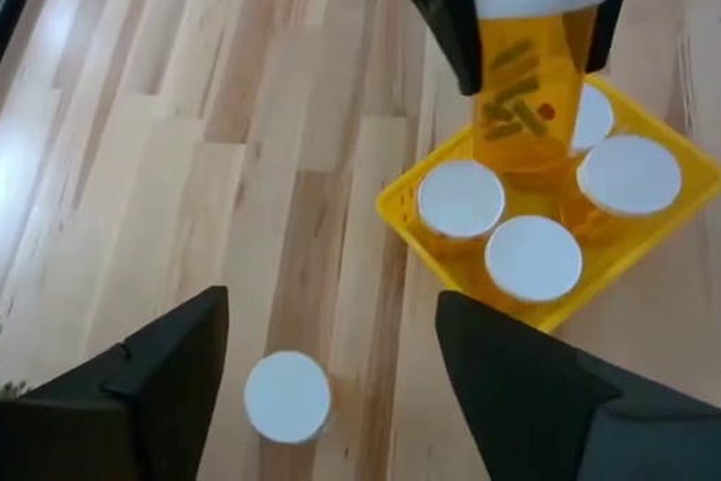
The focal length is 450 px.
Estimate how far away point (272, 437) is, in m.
0.223
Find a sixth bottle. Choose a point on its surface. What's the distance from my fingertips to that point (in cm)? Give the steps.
Where the fingertips would meet: pixel (340, 314), depth ≈ 11.0 cm
Sixth bottle: pixel (289, 397), depth ≈ 22.8 cm
Forward = object depth − fingertip depth = 22.8 − 11.0 = 11.8 cm
Right of the fingertips ≈ -1.5 cm
Down from the fingertips ≈ 6.3 cm
Distance = √(forward² + right² + down²) = √(11.8² + (-1.5)² + 6.3²) = 13.5 cm
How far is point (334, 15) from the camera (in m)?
0.385
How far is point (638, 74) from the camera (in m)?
0.319
